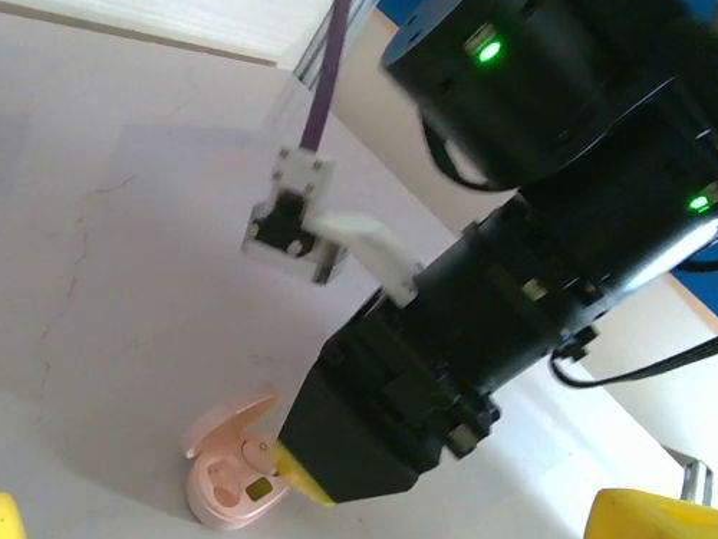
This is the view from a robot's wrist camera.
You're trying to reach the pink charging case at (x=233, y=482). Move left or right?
It's left for the pink charging case at (x=233, y=482).
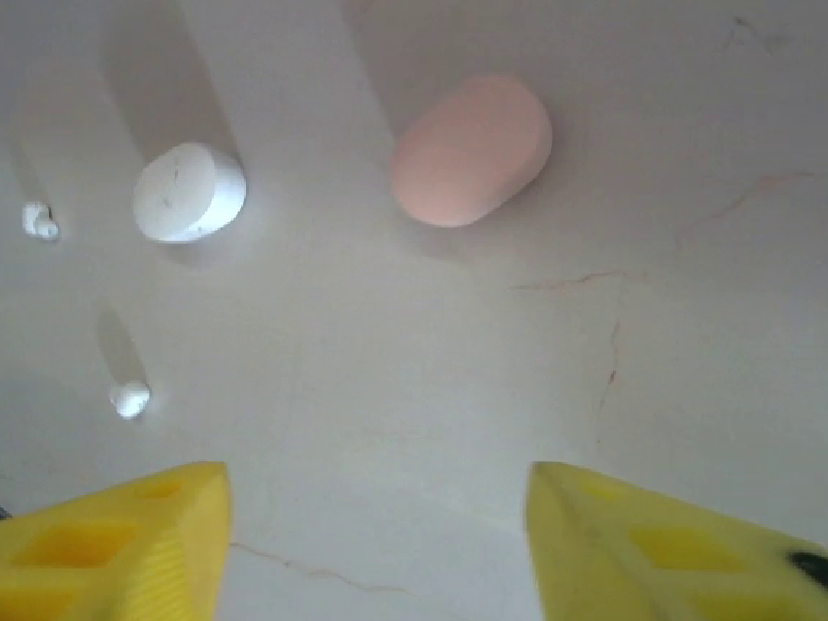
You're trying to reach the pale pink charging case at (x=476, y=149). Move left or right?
It's right for the pale pink charging case at (x=476, y=149).
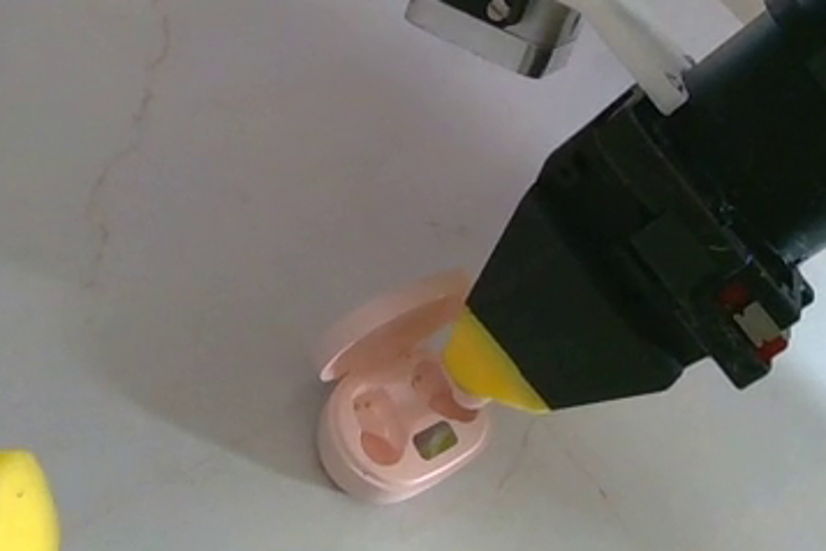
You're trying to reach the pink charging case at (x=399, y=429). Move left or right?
It's left for the pink charging case at (x=399, y=429).
